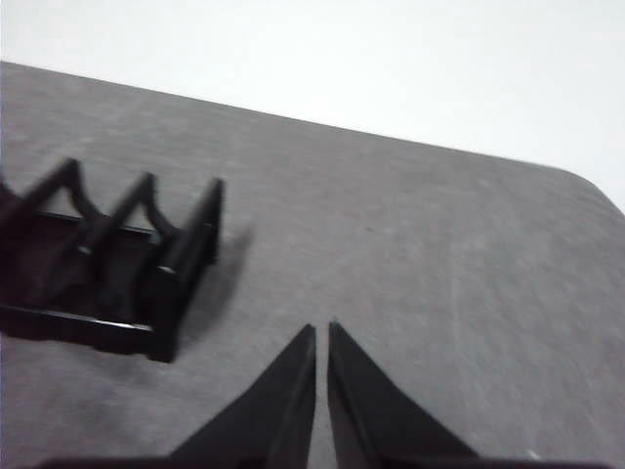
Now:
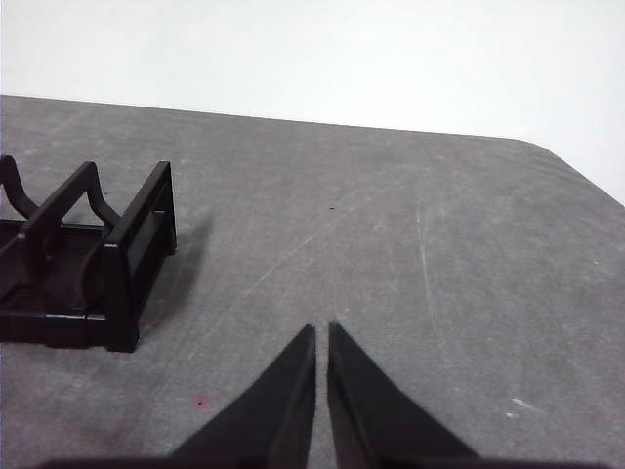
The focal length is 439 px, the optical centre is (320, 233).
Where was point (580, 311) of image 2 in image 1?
[606, 368]
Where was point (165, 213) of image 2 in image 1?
[212, 225]
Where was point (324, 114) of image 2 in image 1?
[369, 124]
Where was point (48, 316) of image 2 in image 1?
[99, 320]
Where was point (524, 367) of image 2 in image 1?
[543, 423]
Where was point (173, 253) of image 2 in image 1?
[213, 262]
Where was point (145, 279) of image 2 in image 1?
[188, 292]
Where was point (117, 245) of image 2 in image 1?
[173, 270]
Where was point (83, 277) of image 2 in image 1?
[133, 285]
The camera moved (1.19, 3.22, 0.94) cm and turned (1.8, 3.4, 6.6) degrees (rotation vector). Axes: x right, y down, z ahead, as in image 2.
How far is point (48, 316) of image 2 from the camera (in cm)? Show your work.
Same point in image 1: (99, 320)
Lens distortion: small
Without the rotation = (99, 320) rotated by (-1.8, -3.4, -6.6) degrees = (76, 365)
Shift in y = 365 - 316 = 49 px
Pixels from centre = 365 - 233 = 132 px
Depth = (focal length * move down - pixels from centre * move ahead) / shift = (439 * 3.22 - 132 * 0.94) / 49 = (1413.58 - 124.08) / 49 = 1289.5 / 49 = 26.3 cm
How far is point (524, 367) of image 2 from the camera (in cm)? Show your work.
Same point in image 1: (543, 423)
Lens distortion: small
Without the rotation = (543, 423) rotated by (-1.8, -3.4, -6.6) degrees = (534, 409)
Shift in y = 409 - 367 = 42 px
Pixels from centre = 409 - 233 = 176 px
Depth = (focal length * move down - pixels from centre * move ahead) / shift = (439 * 3.22 - 176 * 0.94) / 42 = (1413.58 - 165.44) / 42 = 1248.14 / 42 = 29.7 cm
